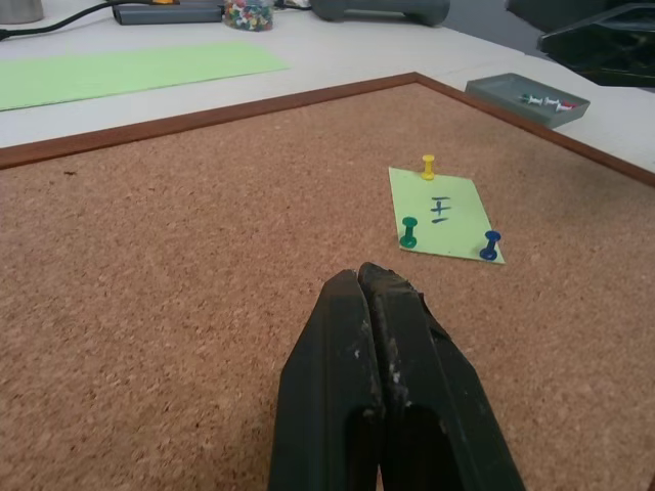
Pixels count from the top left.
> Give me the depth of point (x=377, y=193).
Around 0.22 metres
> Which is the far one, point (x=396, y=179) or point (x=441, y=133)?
Point (x=441, y=133)
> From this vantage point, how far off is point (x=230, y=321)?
Around 0.14 metres
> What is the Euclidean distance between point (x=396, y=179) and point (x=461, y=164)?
Around 0.05 metres
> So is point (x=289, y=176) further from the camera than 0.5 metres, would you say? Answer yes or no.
No
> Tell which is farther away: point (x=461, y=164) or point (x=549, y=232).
Point (x=461, y=164)
